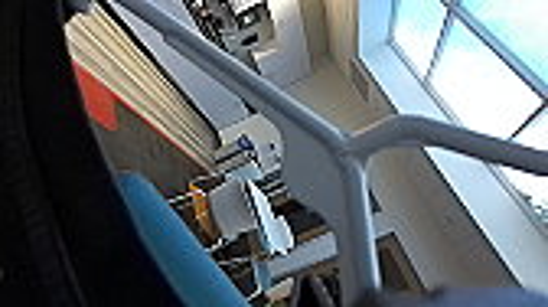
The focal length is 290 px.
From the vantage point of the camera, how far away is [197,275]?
1256 mm

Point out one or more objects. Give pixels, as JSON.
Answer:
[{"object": "white hanger", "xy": [344, 164]}]
